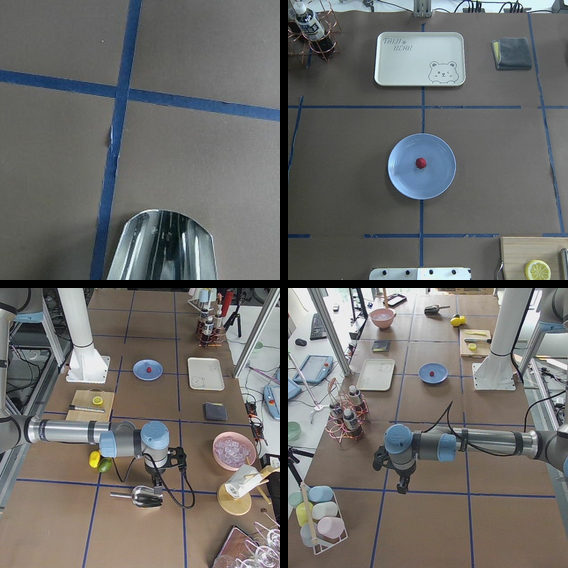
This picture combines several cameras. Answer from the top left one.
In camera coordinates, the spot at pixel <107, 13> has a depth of 349 mm.
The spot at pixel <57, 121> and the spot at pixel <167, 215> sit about 120 mm from each other.
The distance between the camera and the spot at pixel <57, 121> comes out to 340 mm.
